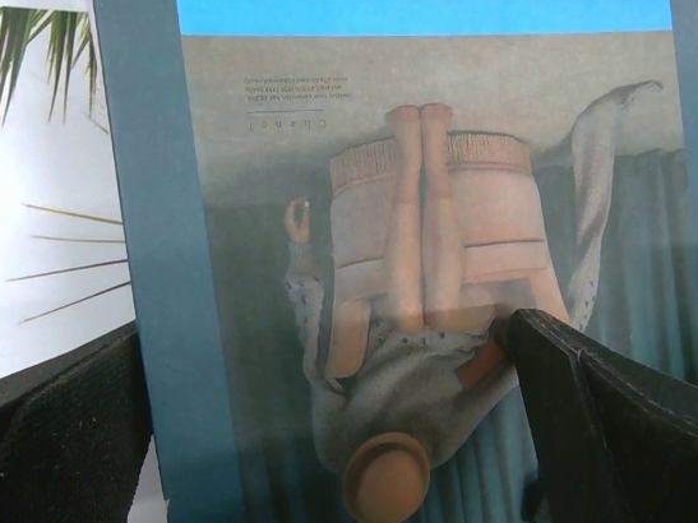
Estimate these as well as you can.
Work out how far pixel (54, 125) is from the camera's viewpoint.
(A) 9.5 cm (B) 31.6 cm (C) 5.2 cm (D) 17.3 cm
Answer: (D)
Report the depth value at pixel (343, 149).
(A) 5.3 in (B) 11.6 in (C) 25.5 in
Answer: (A)
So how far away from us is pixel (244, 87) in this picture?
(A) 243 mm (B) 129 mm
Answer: (B)
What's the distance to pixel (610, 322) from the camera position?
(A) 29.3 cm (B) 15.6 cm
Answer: (B)
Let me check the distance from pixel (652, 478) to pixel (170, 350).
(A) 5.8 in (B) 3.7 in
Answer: (B)
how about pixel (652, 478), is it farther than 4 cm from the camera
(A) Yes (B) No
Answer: (A)
